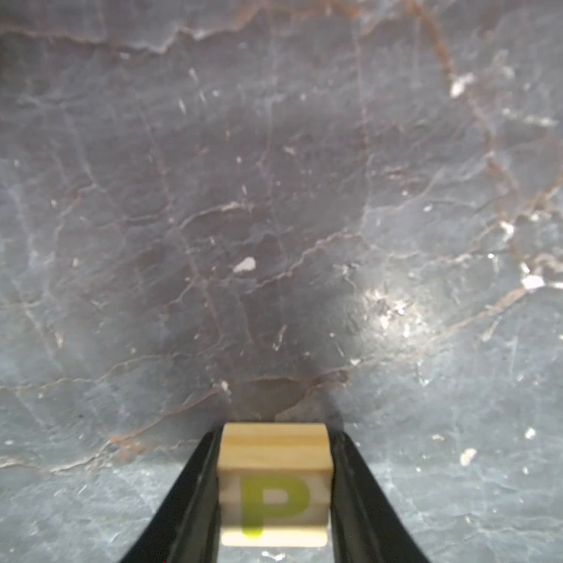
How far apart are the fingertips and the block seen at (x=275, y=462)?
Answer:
0.015 m
